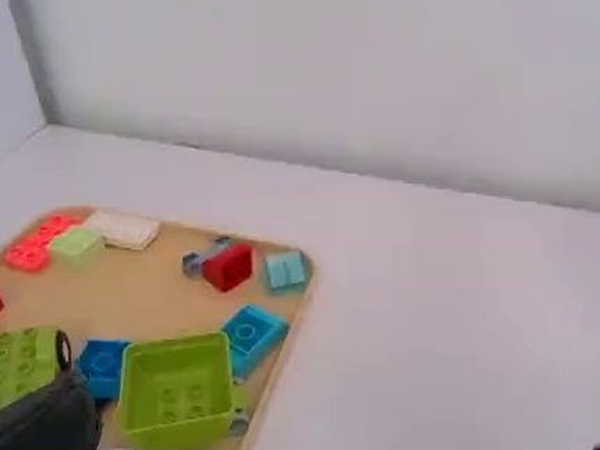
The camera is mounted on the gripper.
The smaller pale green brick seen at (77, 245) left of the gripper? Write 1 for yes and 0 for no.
1
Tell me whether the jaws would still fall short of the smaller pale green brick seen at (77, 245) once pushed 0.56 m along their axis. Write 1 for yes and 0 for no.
0
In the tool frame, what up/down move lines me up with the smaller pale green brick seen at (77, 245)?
0.160 m down
